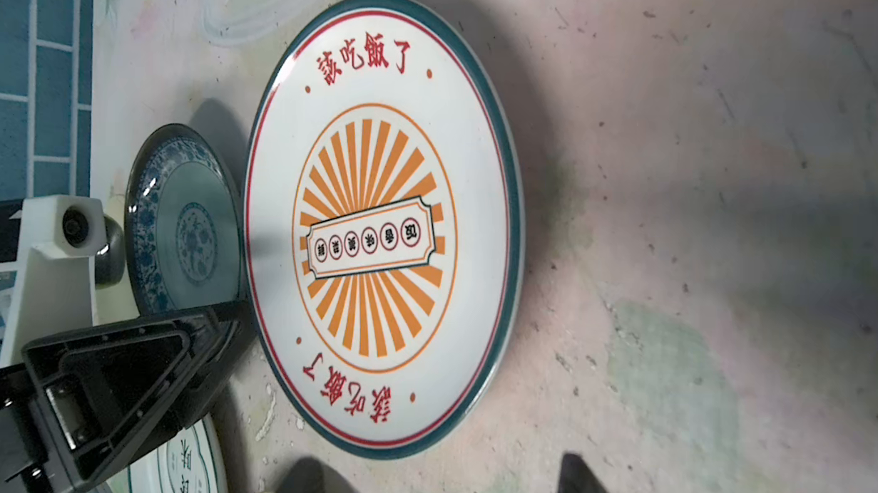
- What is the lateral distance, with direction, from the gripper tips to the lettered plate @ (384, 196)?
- left by 19 mm
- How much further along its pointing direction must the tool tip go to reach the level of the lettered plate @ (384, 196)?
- 131 mm
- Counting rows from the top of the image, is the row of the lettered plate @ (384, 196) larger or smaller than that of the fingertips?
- smaller
